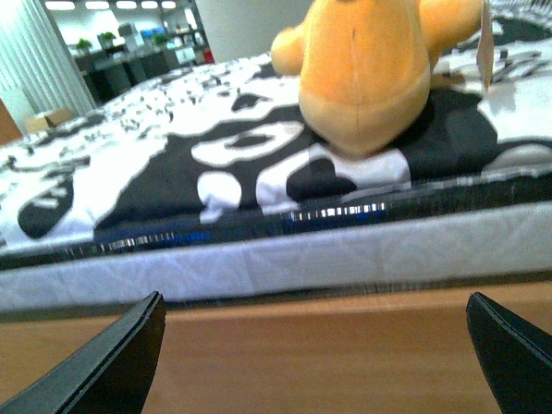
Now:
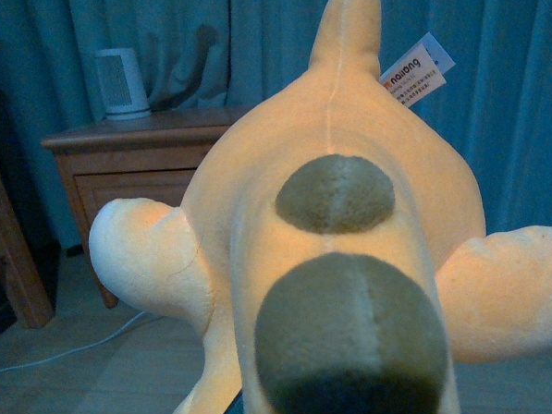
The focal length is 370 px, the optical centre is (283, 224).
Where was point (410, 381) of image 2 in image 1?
on the gripper
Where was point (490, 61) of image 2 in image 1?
out of view
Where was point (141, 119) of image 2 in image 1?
hidden
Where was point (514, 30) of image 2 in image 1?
out of view
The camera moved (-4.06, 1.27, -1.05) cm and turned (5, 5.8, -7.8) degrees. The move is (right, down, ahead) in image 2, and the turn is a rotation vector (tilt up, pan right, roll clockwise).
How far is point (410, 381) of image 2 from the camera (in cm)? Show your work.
Match in image 1: it moves with the camera, so can't triangulate
Depth by eye ≈ 5.3 cm
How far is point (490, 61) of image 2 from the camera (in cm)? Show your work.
Match in image 1: out of view, so can't triangulate
Depth by eye ≈ 91.9 cm
